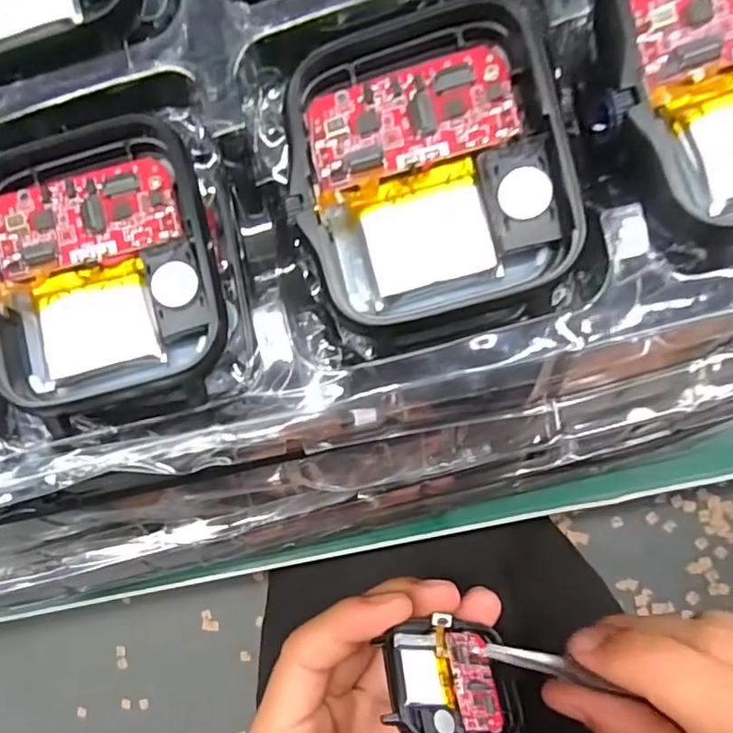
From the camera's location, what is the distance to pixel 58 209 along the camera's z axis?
0.09m

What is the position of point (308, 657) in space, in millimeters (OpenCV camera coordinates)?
(-20, 99, 184)

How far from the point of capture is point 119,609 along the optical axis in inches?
32.71

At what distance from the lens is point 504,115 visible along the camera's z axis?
96 mm

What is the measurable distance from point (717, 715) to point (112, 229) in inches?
6.89

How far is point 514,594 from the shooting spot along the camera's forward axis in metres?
0.31

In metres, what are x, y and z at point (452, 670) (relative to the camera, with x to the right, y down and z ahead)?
(0.027, 0.099, 0.181)

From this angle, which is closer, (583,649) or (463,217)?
(463,217)

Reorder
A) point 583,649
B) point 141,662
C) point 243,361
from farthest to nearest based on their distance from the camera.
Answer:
point 141,662 → point 583,649 → point 243,361

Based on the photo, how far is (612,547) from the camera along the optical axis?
908 millimetres

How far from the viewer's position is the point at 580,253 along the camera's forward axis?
0.293 ft

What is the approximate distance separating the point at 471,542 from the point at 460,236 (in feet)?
0.72

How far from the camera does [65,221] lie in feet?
0.30

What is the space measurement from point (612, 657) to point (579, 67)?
0.15 m

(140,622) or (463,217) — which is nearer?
(463,217)

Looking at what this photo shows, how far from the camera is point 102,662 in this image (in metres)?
0.82

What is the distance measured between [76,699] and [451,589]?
36.05 inches

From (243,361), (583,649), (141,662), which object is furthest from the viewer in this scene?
(141,662)

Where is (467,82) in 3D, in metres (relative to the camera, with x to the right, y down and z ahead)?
(0.013, -0.041, 0.097)

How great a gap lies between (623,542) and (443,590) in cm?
82.3

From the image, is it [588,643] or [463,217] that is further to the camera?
[588,643]

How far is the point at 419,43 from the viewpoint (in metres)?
0.10

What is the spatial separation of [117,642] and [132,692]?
8.9cm
